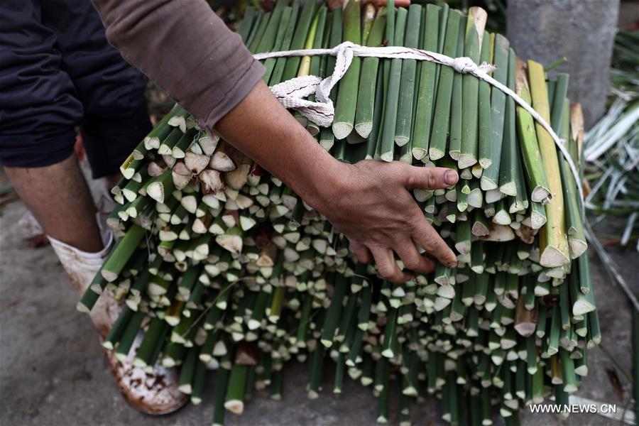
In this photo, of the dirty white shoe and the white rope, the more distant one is the dirty white shoe.
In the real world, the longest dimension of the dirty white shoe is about 29 cm.
